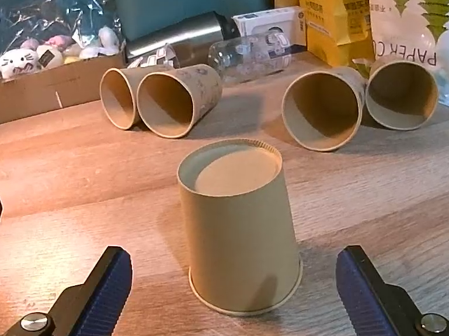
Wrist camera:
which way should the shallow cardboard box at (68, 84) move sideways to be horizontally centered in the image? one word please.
right
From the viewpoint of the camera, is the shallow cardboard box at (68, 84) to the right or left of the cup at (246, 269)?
left
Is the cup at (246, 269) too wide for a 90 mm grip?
no
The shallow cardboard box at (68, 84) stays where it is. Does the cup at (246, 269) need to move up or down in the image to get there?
up
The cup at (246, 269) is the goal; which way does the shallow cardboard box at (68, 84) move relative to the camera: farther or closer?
closer
